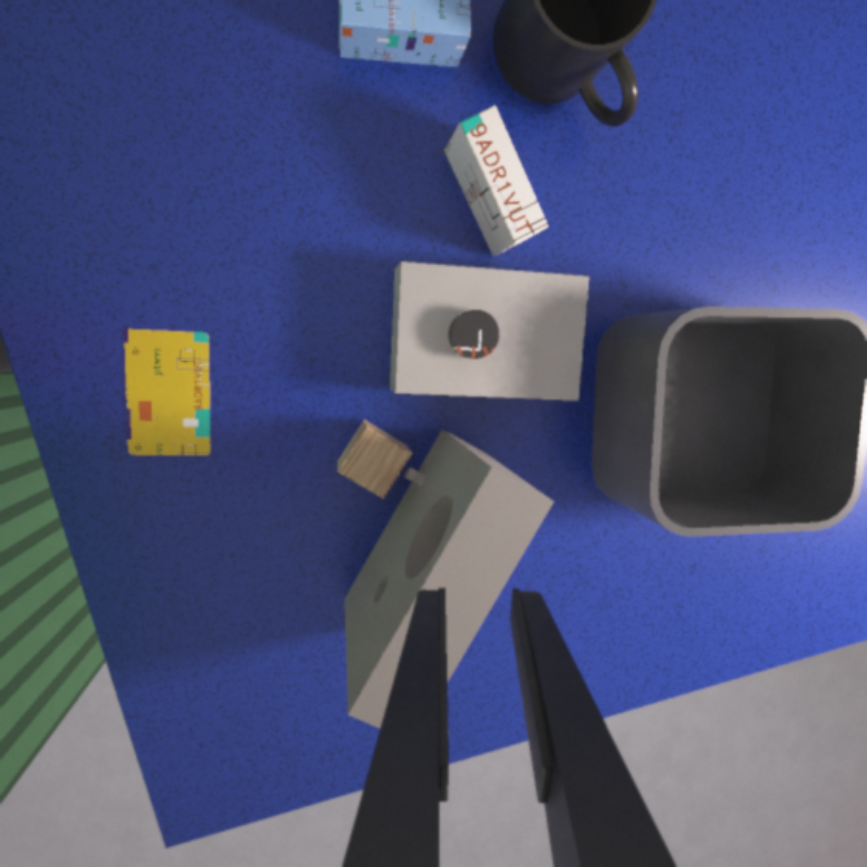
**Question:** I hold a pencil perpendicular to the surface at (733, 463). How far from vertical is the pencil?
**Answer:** around 0 degrees

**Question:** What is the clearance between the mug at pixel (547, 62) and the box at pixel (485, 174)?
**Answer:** around 4.3 cm

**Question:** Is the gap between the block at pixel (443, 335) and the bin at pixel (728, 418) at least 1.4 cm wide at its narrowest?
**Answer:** yes

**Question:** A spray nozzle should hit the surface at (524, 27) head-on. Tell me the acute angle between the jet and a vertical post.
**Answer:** around 90 degrees

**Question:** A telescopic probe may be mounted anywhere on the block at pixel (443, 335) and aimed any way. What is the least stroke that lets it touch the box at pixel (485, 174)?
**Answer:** around 1.5 cm

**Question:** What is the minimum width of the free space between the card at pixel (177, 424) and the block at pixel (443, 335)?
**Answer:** around 12.6 cm

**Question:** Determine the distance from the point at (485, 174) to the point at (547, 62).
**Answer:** around 8.0 cm

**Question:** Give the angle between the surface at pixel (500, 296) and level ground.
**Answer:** around 0 degrees

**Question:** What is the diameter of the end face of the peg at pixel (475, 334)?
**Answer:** around 3.2 cm

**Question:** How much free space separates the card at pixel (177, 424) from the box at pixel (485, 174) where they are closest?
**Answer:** around 20.6 cm

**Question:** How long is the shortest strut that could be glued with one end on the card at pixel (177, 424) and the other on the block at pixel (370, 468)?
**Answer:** around 8.9 cm

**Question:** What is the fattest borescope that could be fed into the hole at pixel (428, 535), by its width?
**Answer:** around 5.3 cm

